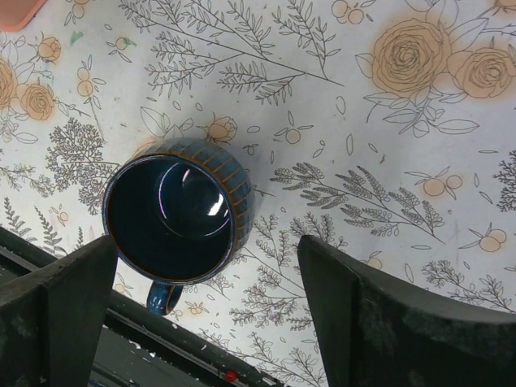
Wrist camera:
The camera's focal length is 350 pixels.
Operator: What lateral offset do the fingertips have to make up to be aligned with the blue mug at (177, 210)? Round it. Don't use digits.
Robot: two centimetres to the left
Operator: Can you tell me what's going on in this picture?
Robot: A dark blue mug sits on a pale surface printed with flowers and leaves, with two black gripper fingers reaching in from the bottom.
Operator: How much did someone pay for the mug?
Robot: I can't tell its price from a photo.
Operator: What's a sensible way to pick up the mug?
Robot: Gently, by the handle or rim.
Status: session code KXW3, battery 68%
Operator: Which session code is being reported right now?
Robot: KXW3
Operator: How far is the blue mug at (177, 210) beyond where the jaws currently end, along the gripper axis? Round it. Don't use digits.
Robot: seven centimetres
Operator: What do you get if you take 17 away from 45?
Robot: Taking 17 away from 45 leaves 28.
